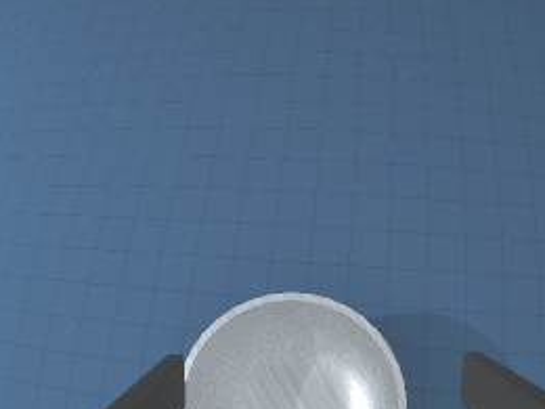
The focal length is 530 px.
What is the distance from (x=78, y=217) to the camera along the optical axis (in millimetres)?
265

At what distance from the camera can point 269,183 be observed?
0.26 metres

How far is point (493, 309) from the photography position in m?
0.22

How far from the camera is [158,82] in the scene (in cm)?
29.7

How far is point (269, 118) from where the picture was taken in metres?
0.28

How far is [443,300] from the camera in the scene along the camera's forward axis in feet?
0.73

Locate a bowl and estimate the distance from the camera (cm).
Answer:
(292, 407), 20.7 cm
